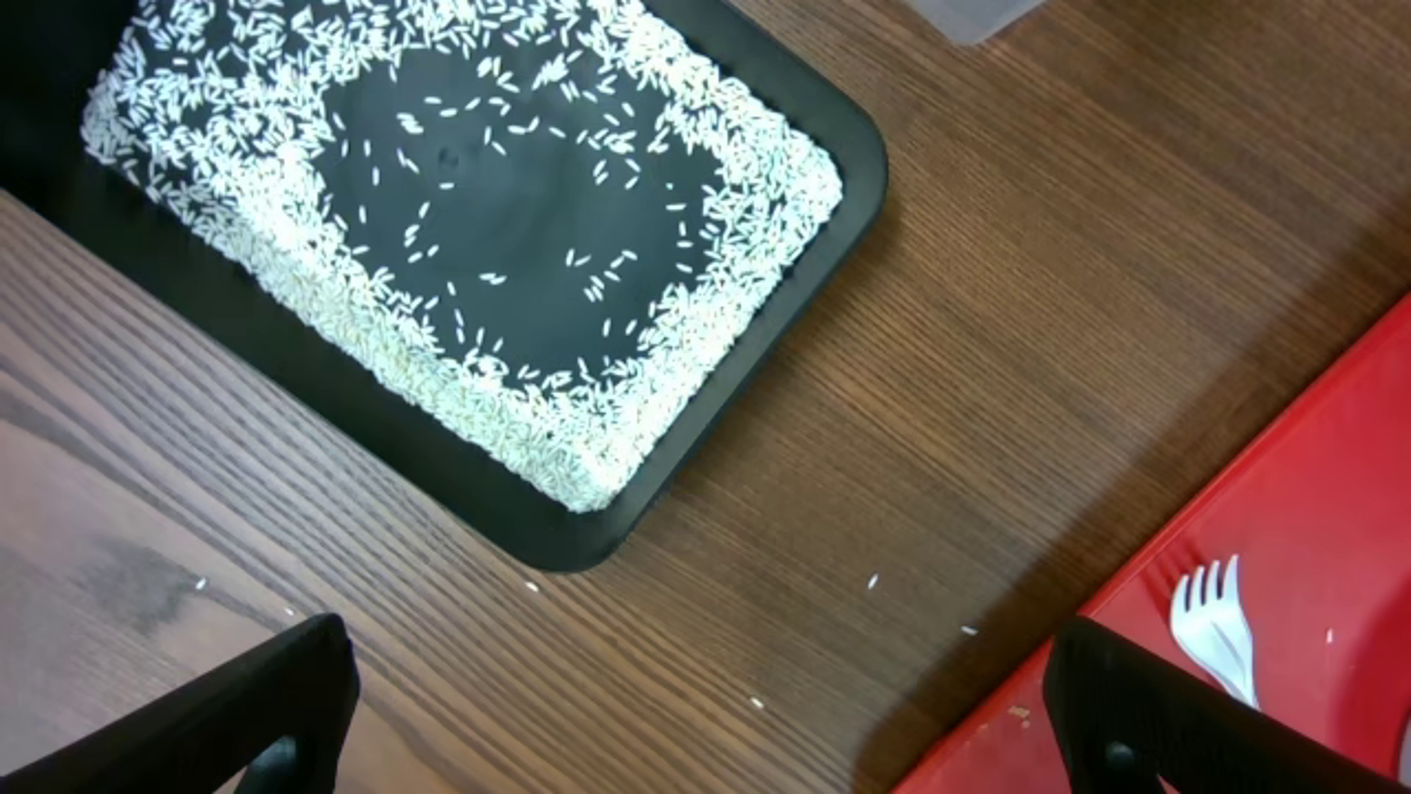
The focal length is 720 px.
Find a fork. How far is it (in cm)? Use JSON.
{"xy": [1213, 636], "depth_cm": 27.4}
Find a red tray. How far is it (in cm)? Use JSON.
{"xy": [1306, 506], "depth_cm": 26.5}
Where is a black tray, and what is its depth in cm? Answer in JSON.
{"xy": [76, 190], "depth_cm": 26.4}
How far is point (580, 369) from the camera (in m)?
0.273
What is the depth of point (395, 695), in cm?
31.2
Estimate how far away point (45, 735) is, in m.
0.328
